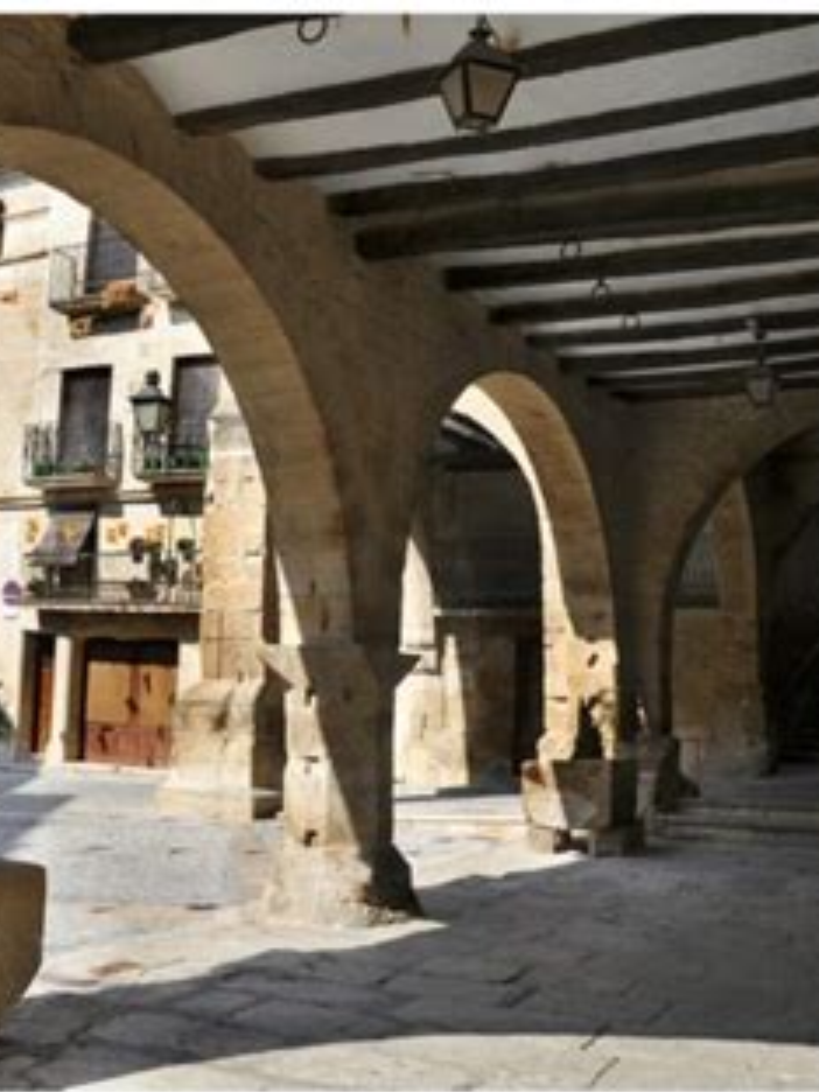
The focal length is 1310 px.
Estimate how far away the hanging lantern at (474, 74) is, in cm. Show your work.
Endpoints: (483, 15), (462, 133)
Actual size ≈ 36.7 cm
Size in the image = √((483 − 462)² + (133 − 15)²) = 120 px
Depth = focal length × actual size / size in the image = 1310 × 36.7 / 120 = 400.6 cm
